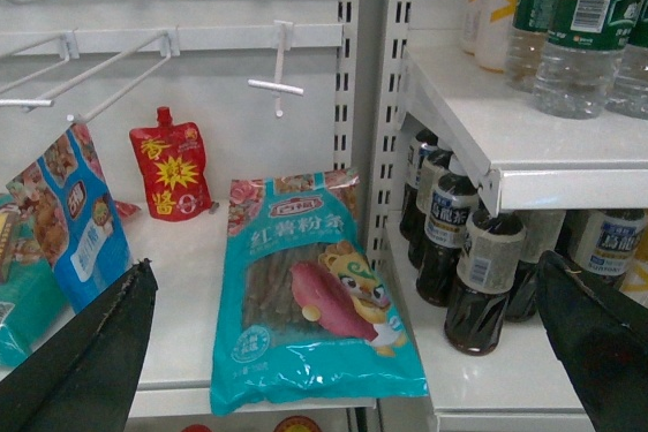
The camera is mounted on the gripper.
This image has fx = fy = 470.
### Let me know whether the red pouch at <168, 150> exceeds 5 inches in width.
No

